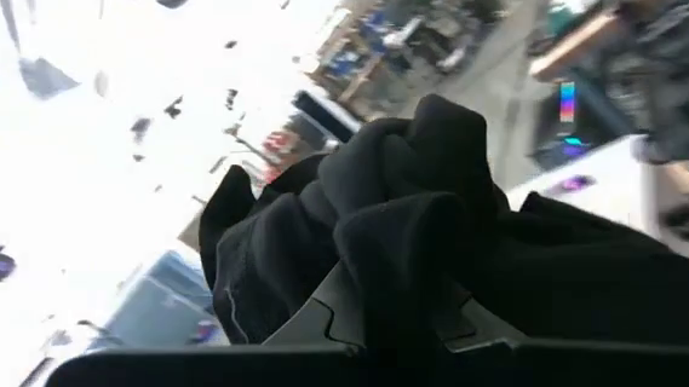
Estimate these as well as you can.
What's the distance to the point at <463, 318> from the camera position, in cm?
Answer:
Approximately 6.6 cm
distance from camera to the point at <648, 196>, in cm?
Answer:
Approximately 54.5 cm
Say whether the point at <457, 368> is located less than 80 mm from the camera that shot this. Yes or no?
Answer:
Yes
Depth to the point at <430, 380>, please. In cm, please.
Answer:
Approximately 6.2 cm
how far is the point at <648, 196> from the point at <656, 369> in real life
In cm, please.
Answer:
Approximately 64.6 cm
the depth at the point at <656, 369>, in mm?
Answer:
Approximately 35 mm
